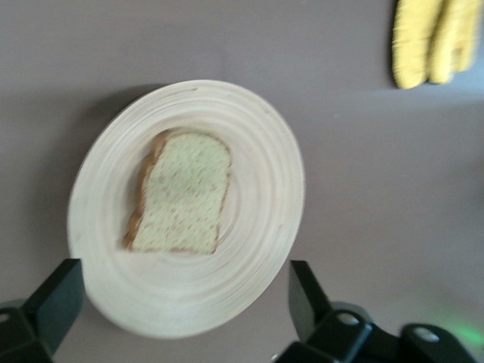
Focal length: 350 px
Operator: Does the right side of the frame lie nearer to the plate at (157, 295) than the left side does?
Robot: no
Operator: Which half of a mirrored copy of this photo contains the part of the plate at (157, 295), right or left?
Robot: right
